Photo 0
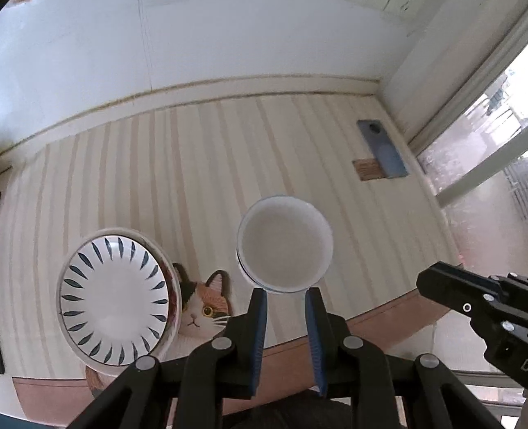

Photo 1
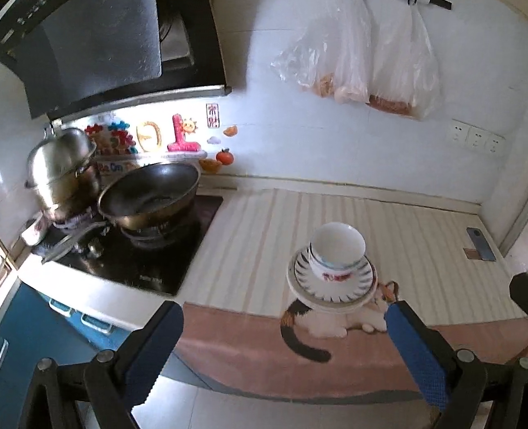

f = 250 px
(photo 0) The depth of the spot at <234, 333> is 87 mm.
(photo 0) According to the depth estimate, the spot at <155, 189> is 376 mm from the camera.
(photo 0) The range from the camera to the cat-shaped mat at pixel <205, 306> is 321 mm.
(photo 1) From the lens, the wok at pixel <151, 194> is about 684 mm away.
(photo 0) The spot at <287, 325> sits 328 mm from the camera.
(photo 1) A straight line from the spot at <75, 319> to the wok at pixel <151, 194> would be 456 mm long.
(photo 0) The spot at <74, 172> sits 363 mm from the camera.
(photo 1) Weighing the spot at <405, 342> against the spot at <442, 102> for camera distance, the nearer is the spot at <405, 342>.
